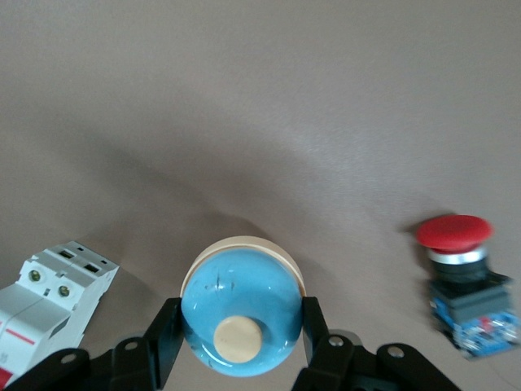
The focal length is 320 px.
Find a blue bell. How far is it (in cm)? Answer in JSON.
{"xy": [240, 313], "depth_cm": 13.0}
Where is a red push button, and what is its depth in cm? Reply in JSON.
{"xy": [463, 273], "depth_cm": 17.3}
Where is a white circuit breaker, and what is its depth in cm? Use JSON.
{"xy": [49, 297], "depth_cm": 16.8}
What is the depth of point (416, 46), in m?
0.19
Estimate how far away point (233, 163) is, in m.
0.20
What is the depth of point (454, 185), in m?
0.19
